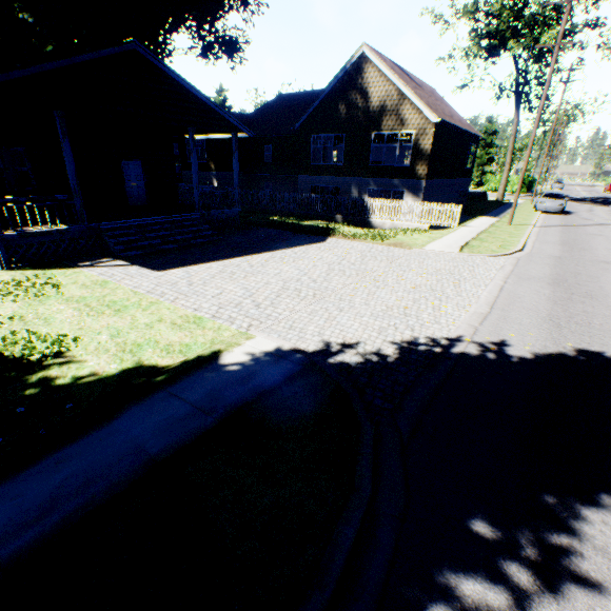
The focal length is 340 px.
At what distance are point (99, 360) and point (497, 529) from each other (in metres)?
5.95

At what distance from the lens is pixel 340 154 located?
4103 cm

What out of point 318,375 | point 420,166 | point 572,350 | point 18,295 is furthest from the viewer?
point 420,166

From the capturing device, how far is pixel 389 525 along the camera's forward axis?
123 inches

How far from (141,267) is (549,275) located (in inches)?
524

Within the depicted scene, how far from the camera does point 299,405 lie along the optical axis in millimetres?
4563

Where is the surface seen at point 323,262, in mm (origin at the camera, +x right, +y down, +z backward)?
(649, -1489, -12037)

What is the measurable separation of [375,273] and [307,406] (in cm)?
722

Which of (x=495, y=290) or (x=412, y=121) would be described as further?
(x=412, y=121)

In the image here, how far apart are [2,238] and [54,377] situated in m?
7.60

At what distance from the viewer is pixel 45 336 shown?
20.4 ft

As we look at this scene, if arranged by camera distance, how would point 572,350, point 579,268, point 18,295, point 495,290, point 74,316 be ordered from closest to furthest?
point 572,350, point 74,316, point 18,295, point 495,290, point 579,268

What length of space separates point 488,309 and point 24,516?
9032 mm

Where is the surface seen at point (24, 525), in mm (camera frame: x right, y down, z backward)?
(-2506, 1965, -2858)

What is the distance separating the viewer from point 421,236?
17.5 meters

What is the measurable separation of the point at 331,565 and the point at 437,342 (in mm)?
4756

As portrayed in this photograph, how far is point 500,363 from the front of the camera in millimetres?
5955

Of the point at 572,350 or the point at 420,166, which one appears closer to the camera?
the point at 572,350

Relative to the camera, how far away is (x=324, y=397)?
4734 millimetres

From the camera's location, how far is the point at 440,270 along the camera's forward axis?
11335 mm

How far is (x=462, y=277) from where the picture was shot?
10697 millimetres

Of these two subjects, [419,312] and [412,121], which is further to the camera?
[412,121]

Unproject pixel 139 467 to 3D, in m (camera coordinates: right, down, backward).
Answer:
(-1.78, 1.74, -3.50)
